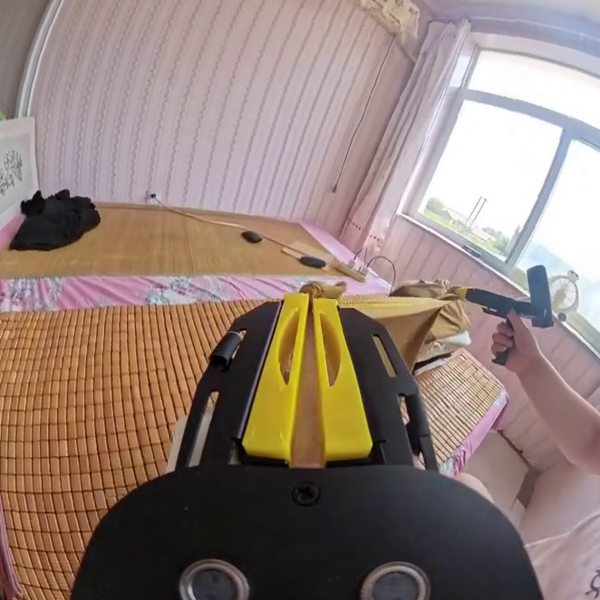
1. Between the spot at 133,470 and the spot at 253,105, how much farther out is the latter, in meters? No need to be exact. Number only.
1.0
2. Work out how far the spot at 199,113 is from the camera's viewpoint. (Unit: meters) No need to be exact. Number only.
1.3
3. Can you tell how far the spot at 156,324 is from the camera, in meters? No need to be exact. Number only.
0.7
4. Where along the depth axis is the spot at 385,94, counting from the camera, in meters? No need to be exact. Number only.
1.7
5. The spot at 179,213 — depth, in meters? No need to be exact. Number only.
1.5
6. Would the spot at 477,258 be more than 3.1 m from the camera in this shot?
no
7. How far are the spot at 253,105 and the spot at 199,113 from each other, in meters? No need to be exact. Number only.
0.4
